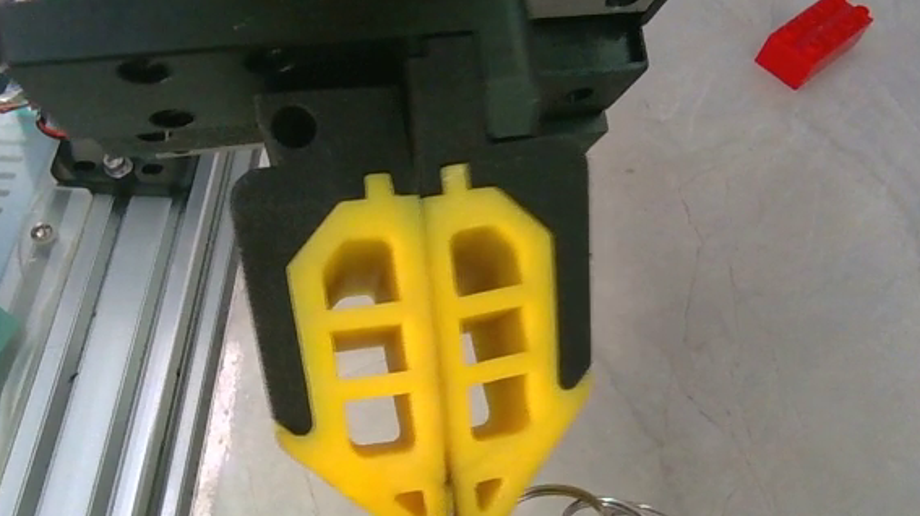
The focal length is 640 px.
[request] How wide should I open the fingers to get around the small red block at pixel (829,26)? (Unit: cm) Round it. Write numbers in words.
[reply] three centimetres
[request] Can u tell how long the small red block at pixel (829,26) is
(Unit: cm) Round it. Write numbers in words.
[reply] seven centimetres
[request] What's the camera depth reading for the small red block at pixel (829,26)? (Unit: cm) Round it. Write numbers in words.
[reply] thirty-seven centimetres
